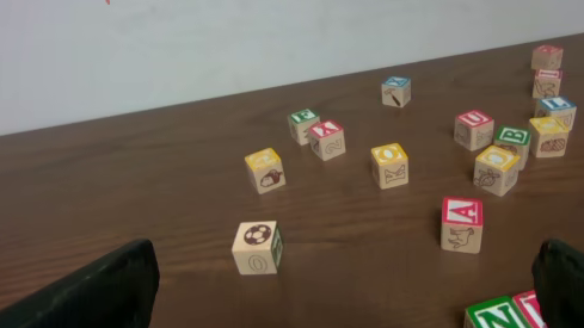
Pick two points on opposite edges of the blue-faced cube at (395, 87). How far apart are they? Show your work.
Physical size ≈ 4.0 cm
Endpoints: (395, 76), (395, 106)
Size in the image = 106 − 76 = 30 px
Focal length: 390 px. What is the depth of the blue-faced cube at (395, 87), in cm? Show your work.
Distance from the camera = focal length × physical size / size in the image = 390 × 4.0 / 30 = 52.0 cm
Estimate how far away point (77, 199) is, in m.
0.42
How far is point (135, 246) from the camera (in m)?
0.09
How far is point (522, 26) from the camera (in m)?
0.66
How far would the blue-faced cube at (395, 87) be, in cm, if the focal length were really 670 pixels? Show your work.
Distance from the camera = focal length × physical size / size in the image = 670 × 4.0 / 30 = 89.3 cm
